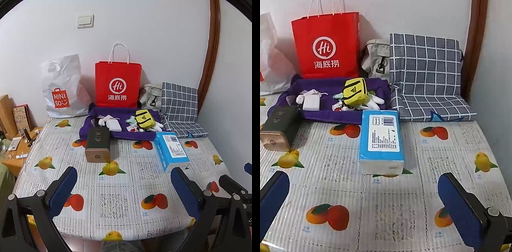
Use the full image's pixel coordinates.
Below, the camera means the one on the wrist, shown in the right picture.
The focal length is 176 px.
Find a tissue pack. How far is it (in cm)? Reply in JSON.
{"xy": [381, 141], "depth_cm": 36.4}
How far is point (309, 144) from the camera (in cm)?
44.2
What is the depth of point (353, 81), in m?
0.536
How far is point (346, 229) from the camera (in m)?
0.277
